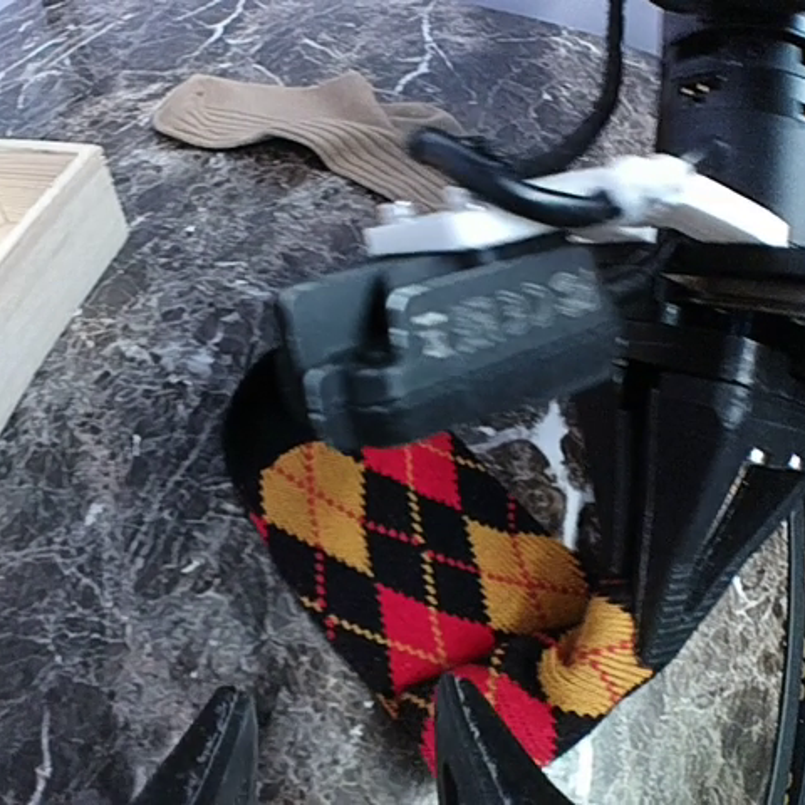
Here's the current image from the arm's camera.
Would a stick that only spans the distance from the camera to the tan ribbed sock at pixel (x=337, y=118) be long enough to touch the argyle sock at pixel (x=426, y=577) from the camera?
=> yes
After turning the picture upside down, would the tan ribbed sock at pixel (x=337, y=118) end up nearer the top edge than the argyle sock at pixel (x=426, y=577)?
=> no
